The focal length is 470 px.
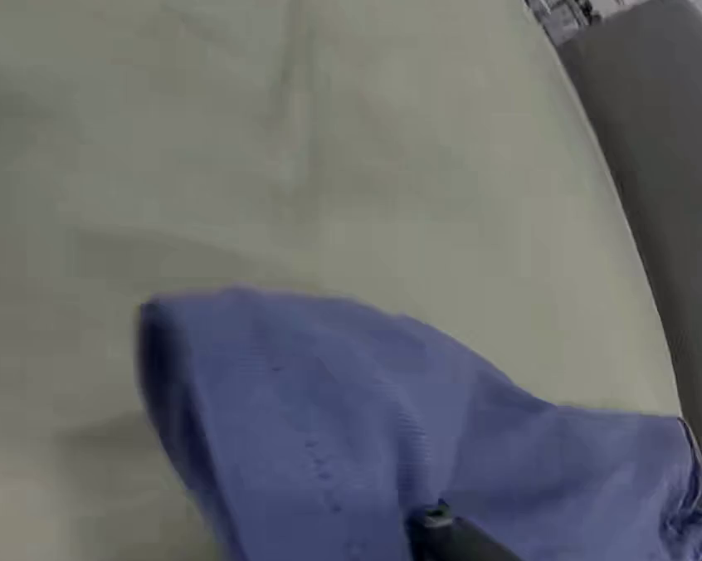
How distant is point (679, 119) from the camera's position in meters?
1.04

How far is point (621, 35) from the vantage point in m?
1.21

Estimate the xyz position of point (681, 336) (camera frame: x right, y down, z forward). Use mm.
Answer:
(772, 133, 925)

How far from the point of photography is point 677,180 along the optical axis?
1.01 meters

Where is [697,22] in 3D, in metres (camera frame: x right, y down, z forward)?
(1.033, -0.781, 1.026)

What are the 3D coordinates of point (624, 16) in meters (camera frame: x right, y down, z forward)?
(0.885, -0.870, 1.218)

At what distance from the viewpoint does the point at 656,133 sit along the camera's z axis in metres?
1.08

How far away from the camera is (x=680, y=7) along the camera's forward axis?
42.16 inches

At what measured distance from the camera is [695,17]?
1035mm

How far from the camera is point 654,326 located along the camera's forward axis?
871mm

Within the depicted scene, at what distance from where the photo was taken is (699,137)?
3.233 feet

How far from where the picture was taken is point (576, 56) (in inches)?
52.16
